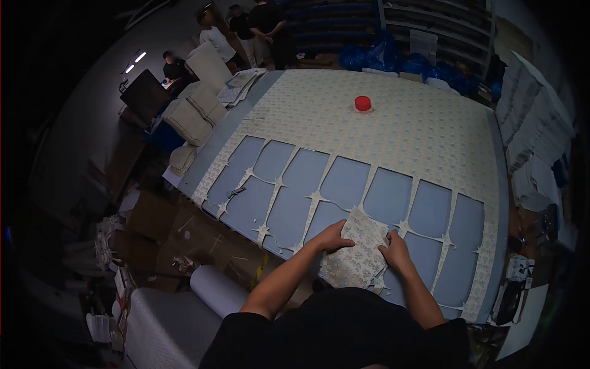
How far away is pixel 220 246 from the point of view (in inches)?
71.05

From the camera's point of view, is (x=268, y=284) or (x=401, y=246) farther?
(x=401, y=246)

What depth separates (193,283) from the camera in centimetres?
129.9

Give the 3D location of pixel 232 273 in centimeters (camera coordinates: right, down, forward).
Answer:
(-61.3, 89.5, 161.8)

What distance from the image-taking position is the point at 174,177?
3.719ft

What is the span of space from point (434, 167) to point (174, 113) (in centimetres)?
142.0

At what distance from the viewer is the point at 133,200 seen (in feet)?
5.635

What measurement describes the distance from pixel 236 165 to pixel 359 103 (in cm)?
72.2

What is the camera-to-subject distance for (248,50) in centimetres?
289.5

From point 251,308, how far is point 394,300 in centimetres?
46.3

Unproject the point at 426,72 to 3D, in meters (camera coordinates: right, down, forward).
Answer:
(1.752, -1.453, 1.742)

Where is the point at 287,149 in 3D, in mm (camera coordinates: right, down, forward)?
(-39, -157, 904)

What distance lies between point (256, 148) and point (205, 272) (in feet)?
4.112

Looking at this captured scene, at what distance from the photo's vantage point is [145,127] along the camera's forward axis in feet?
6.397

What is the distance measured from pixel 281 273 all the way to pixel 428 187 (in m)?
0.619

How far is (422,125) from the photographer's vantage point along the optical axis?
73.7cm

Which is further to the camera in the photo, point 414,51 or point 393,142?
point 414,51

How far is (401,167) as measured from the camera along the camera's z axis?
0.687 meters

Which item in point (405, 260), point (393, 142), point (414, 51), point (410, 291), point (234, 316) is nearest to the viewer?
point (234, 316)

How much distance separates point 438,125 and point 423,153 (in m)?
0.220

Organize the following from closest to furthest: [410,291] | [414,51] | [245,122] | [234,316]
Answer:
1. [234,316]
2. [410,291]
3. [245,122]
4. [414,51]

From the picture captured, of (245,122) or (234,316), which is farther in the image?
(245,122)

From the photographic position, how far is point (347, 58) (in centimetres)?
233.1
